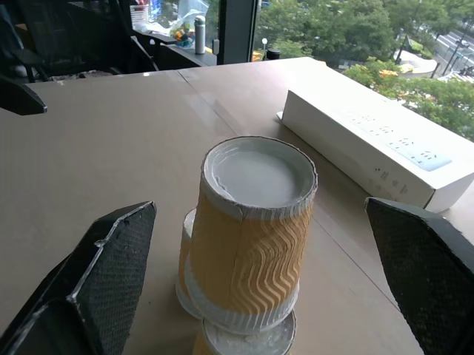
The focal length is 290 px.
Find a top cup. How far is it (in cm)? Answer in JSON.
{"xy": [252, 230], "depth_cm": 11.4}
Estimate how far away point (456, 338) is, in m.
0.061
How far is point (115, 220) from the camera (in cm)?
7.6
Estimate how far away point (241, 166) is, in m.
0.134
